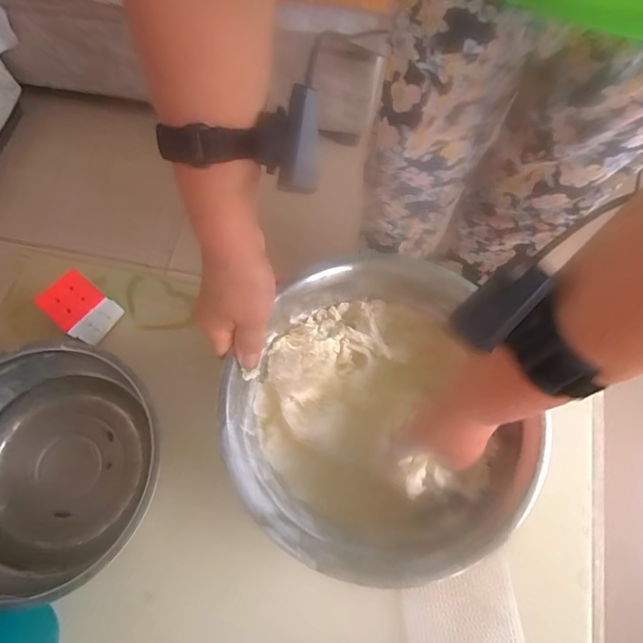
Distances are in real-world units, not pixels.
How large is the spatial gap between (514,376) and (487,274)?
552mm

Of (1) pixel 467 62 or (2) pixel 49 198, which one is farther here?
(2) pixel 49 198

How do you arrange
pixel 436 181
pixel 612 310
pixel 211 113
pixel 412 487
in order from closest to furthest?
1. pixel 612 310
2. pixel 211 113
3. pixel 412 487
4. pixel 436 181

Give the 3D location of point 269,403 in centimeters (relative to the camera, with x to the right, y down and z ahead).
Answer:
(-5.3, 8.4, 47.0)

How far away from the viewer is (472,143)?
0.615 m

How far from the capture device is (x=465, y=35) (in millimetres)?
479

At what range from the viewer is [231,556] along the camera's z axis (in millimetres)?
492

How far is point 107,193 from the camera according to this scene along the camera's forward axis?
108.9 cm

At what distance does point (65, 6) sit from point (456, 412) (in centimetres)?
111.4

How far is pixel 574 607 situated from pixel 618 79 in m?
0.513

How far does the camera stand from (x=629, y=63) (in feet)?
1.383

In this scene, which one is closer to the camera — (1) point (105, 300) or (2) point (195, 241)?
(1) point (105, 300)

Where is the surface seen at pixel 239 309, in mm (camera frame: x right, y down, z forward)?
(-69, -10, 384)

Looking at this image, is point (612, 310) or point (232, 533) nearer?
point (612, 310)

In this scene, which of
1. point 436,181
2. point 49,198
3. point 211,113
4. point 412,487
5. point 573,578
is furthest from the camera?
point 49,198

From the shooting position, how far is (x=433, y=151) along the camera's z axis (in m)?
0.604

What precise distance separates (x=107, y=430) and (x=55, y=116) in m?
0.975

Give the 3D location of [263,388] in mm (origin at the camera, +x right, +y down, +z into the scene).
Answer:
(-59, 68, 467)

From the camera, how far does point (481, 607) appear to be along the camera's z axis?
0.441m

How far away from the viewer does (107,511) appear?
1.493 feet

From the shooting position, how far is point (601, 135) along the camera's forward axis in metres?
0.502

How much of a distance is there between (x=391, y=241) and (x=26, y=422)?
61.1 centimetres

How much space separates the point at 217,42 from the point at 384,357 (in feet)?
1.029
